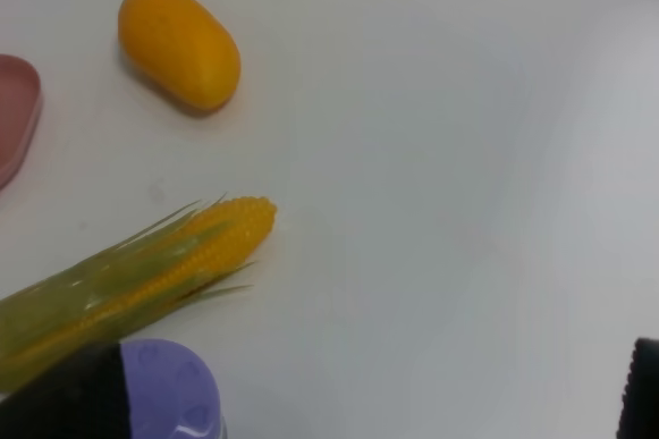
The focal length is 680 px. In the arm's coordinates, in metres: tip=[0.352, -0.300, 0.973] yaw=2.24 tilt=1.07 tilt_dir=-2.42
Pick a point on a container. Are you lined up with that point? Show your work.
Container: pixel (172, 412)
Where the gripper would land if lowered vertically: below the image
Error right in the image: about -0.101 m
Error up in the image: about 0.070 m
Image right, in the arm's axes = (cos(yaw), sin(yaw)) = (cos(2.24), sin(2.24)) = (-0.620, 0.784)
Image up, in the arm's axes = (-sin(yaw), cos(yaw)) = (-0.784, -0.620)
Move = error right * image right + error up * image up = -0.101 * (-0.620, 0.784) + 0.070 * (-0.784, -0.620) = (0.008, -0.123) m
Goal = tip + move = (0.352, -0.300) + (0.008, -0.123) = (0.360, -0.423) m
Distance to move = sqrt(0.008^2 + (-0.123)^2) = 0.123 m
Lined up (within 0.02 m)? 0.123 >= 0.02, so no
